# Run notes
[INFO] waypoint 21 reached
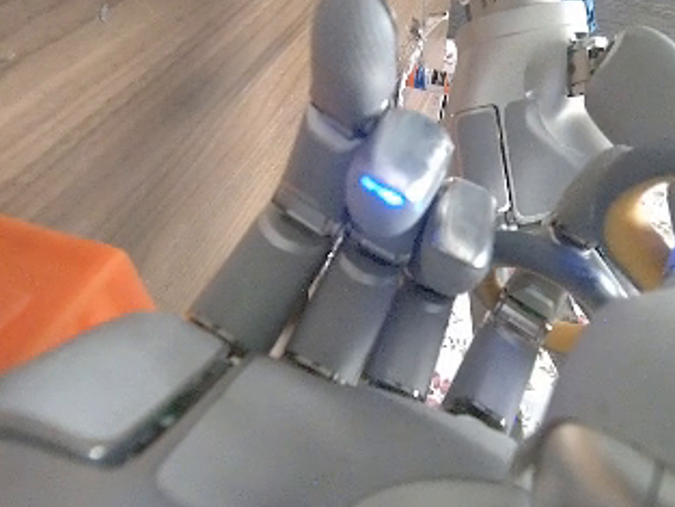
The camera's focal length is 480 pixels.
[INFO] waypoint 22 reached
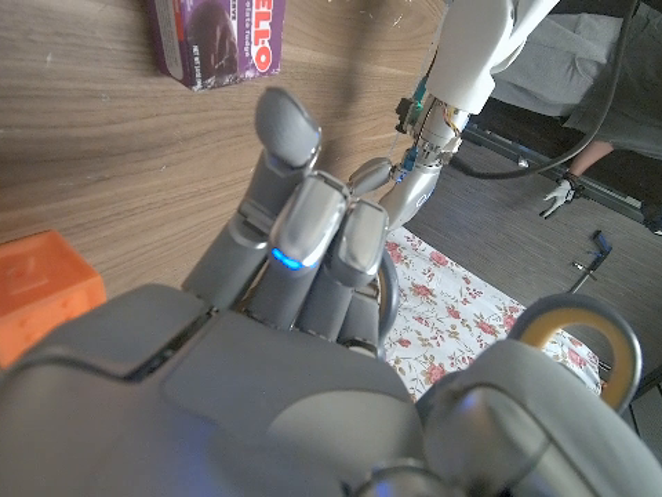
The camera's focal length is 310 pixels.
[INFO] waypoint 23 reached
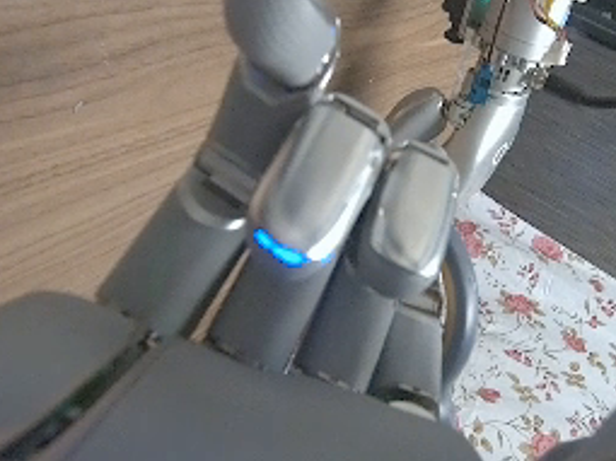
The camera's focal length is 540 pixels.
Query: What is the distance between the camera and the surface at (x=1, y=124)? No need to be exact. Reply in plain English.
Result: The distance between the lens and the surface at (x=1, y=124) is 248 mm.
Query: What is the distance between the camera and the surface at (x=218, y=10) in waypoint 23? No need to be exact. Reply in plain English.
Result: The camera sees the surface at (x=218, y=10) in waypoint 23 at a depth of 313 mm.
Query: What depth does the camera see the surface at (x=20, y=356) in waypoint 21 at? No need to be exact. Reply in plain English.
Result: Seen from the camera, the surface at (x=20, y=356) in waypoint 21 lies at a depth of 142 mm.
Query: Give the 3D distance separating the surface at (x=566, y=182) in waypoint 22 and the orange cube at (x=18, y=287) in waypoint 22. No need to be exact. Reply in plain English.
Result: The real-world distance between the surface at (x=566, y=182) in waypoint 22 and the orange cube at (x=18, y=287) in waypoint 22 is approximately 1973 mm.
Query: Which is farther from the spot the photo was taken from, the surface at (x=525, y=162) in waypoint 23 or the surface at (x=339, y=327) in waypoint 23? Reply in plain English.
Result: From the camera's viewpoint, the farther of the surface at (x=525, y=162) in waypoint 23 and the surface at (x=339, y=327) in waypoint 23 is the surface at (x=525, y=162) in waypoint 23.
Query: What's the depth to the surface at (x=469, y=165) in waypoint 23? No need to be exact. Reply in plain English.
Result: Along the camera's viewing axis, the surface at (x=469, y=165) in waypoint 23 is 414 mm out.
